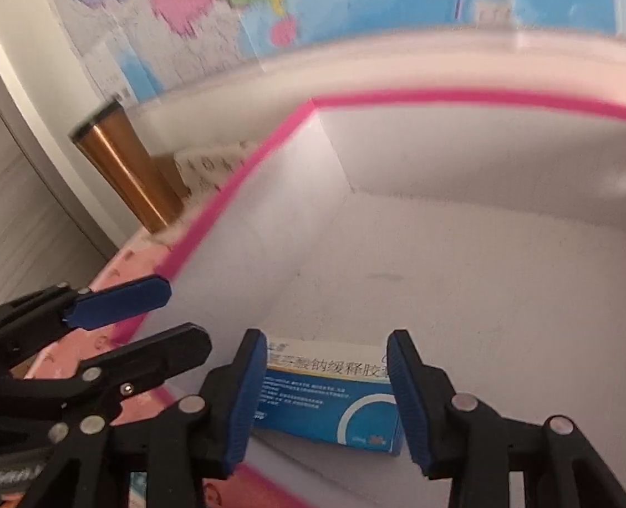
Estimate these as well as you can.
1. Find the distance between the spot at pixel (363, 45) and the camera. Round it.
Around 24 centimeters.
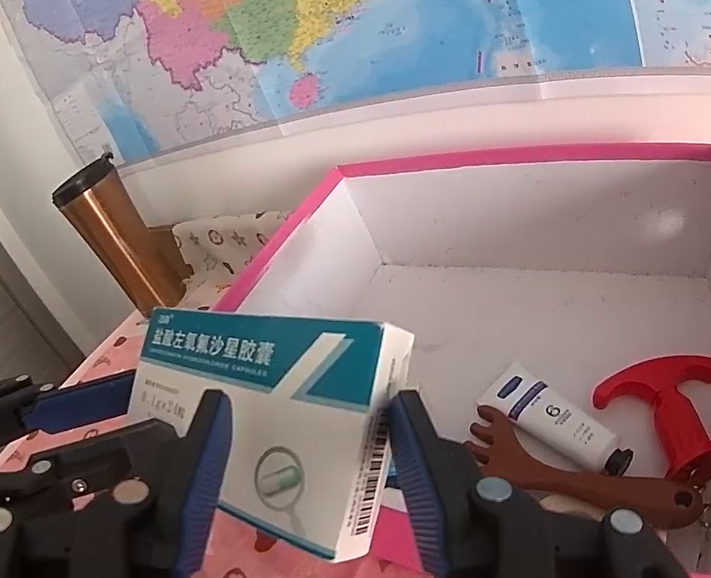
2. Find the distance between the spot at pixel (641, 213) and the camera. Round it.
Around 27 centimeters.
